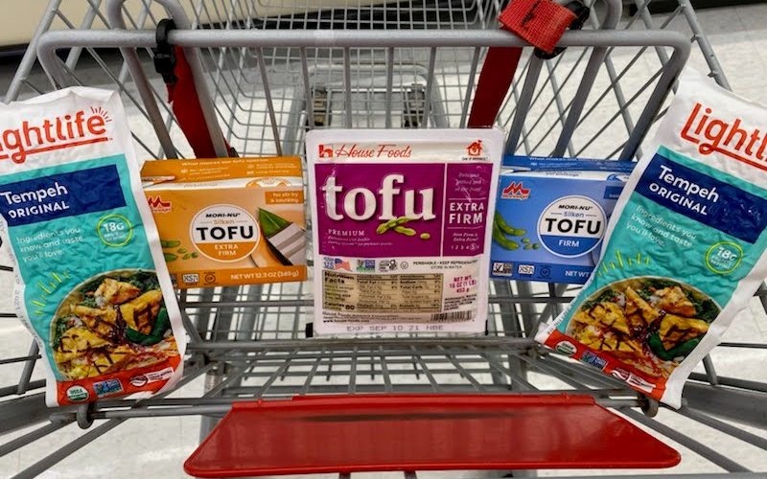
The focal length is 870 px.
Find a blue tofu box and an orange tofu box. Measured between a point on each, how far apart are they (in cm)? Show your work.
Blue tofu box: pixel (553, 216), depth ≈ 59.3 cm
Orange tofu box: pixel (229, 219), depth ≈ 58.4 cm
Gap across the image ≈ 22.0 cm
Depth gap = 59.3 − 58.4 = 0.9 cm
Distance = √(gap across the image² + depth gap²) = √(22.0² + 0.9²) = 22.0 cm
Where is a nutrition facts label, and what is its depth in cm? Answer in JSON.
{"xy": [383, 292], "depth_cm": 59.7}
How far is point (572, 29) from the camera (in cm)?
53.3
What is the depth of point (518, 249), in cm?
60.4
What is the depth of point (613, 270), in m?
0.578
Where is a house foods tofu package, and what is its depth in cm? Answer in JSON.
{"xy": [402, 229], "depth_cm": 57.7}
